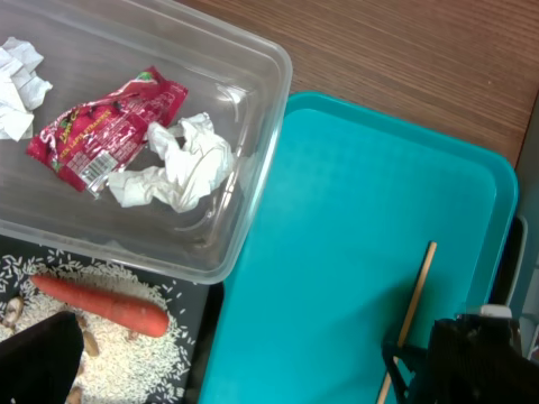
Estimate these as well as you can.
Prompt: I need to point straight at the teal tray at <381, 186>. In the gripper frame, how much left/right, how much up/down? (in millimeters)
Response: right 137, down 87

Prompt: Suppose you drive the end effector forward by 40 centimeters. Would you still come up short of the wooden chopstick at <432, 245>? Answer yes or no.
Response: no

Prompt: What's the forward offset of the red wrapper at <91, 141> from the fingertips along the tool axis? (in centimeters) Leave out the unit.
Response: 24.2

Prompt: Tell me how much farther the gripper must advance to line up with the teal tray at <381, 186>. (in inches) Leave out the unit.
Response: 11.6

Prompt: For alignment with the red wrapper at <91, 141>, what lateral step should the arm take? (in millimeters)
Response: left 146

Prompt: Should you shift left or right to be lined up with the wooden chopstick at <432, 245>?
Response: right

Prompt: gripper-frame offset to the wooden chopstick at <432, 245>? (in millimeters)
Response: right 200, down 152, forward 278

